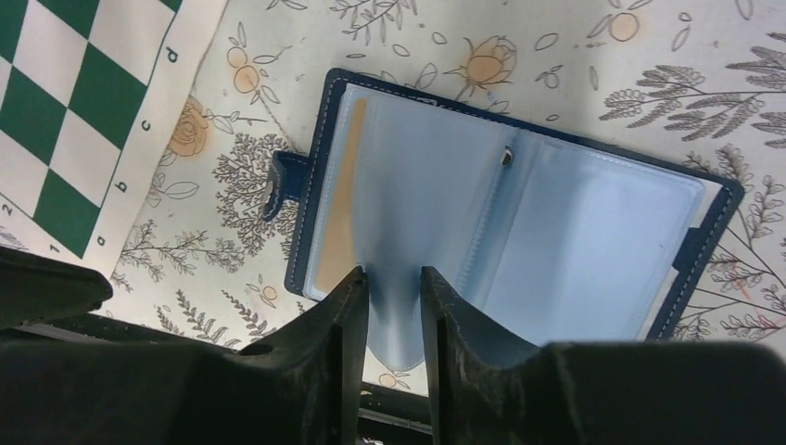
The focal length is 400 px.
Seen in this image, does the gripper lie left or right of the card holder at x=565, y=227? left
Pick the chessboard at x=102, y=56 as your reference: is the card holder at x=565, y=227 to the left or to the right in the frame? right
On screen, is the card holder at x=565, y=227 positioned down or up compared with the chessboard at x=102, y=56? down
